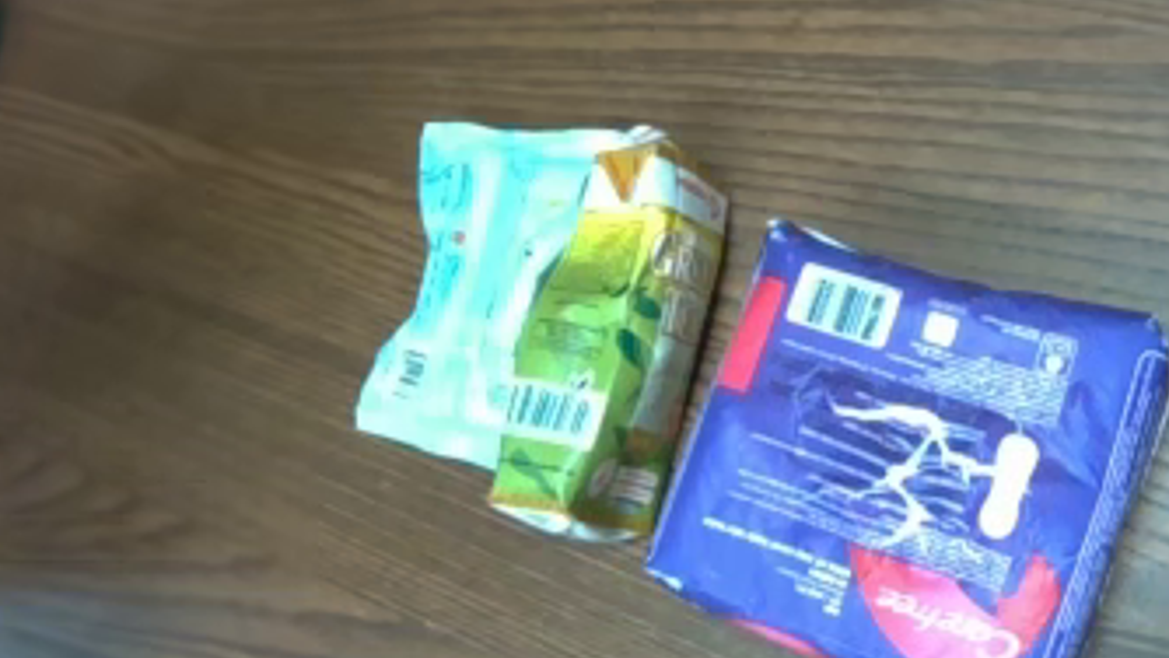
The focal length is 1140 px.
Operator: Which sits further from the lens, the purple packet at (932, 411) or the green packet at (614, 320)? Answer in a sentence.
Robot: Of the green packet at (614, 320) and the purple packet at (932, 411), the one farther from the camera is the green packet.
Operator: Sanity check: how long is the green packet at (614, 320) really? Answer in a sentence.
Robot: Physically, the green packet at (614, 320) is about 13.7 cm in length.
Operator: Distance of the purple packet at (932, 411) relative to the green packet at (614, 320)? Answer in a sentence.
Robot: A straight line from the green packet at (614, 320) to the purple packet at (932, 411) would be 11.3 cm long.
